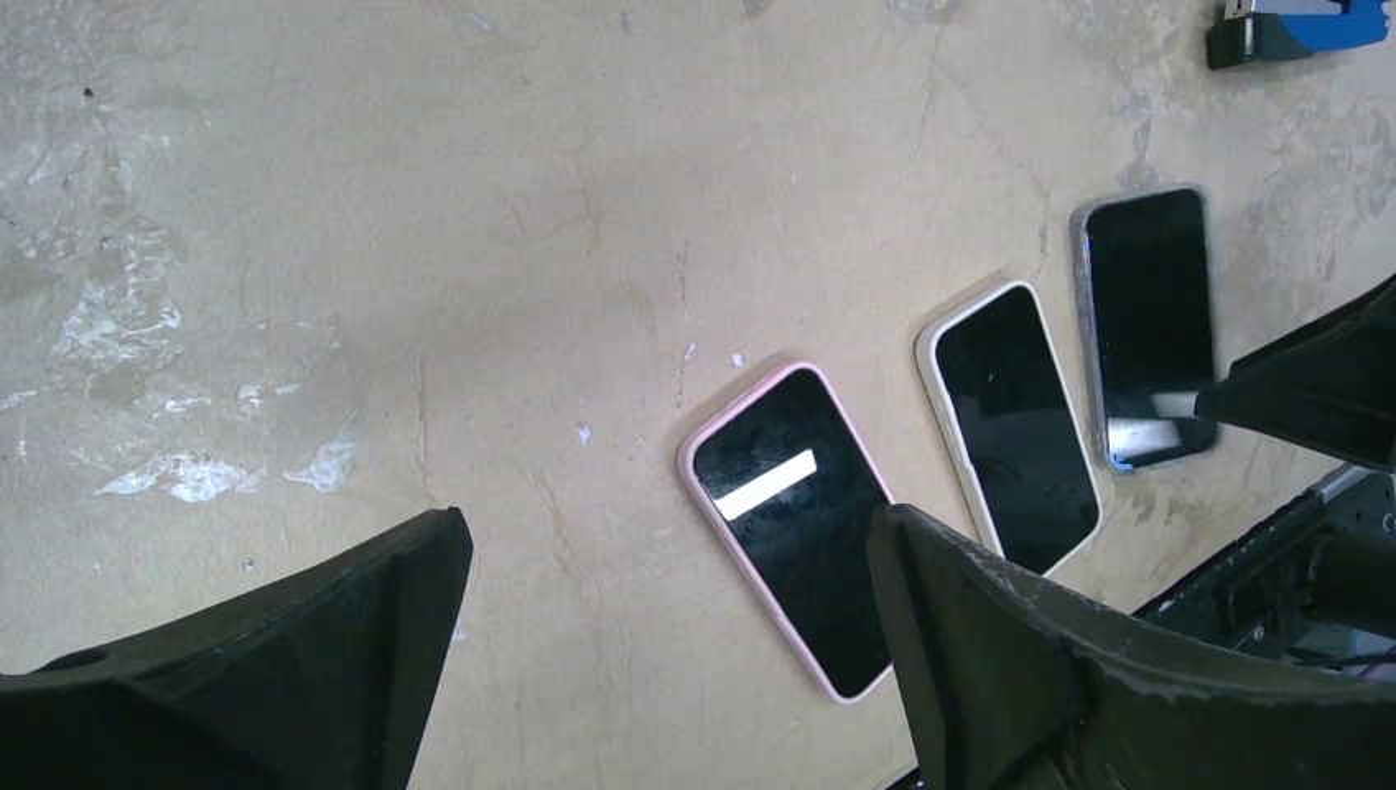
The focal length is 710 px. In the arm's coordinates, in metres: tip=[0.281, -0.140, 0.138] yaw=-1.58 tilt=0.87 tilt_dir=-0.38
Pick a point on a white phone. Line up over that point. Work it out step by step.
White phone: pixel (986, 357)
Going straight down, the gripper lands at: (549, 454)
Offset right in the picture ≈ 0.207 m
Offset up in the picture ≈ 0.040 m
Picture right, in the arm's axes = (cos(yaw), sin(yaw)) = (cos(-1.58), sin(-1.58)) = (-0.009, -1.000)
Picture up, in the arm's axes = (-sin(yaw), cos(yaw)) = (1.000, -0.009)
Move = offset right × picture right + offset up × picture up = 0.207 × (-0.009, -1.000) + 0.040 × (1.000, -0.009) = (0.038, -0.207) m
Goal = tip + move = (0.281, -0.140) + (0.038, -0.207) = (0.319, -0.347) m
Distance to move = √(0.038² + (-0.207)²) = 0.210 m
Lined up already (within 0.02 m)? 0.210 ≥ 0.02, so no
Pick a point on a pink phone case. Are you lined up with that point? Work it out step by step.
Pink phone case: pixel (782, 371)
Going straight down, the gripper lands at: (549, 454)
Offset right in the picture ≈ 0.094 m
Offset up in the picture ≈ 0.033 m
Picture right, in the arm's axes = (cos(yaw), sin(yaw)) = (cos(-1.58), sin(-1.58)) = (-0.009, -1.000)
Picture up, in the arm's axes = (-sin(yaw), cos(yaw)) = (1.000, -0.009)
Move = offset right × picture right + offset up × picture up = 0.094 × (-0.009, -1.000) + 0.033 × (1.000, -0.009) = (0.032, -0.094) m
Goal = tip + move = (0.281, -0.140) + (0.032, -0.094) = (0.313, -0.234) m
Distance to move = √(0.032² + (-0.094)²) = 0.099 m
Lined up (within 0.02 m)? 0.099 ≥ 0.02, so no
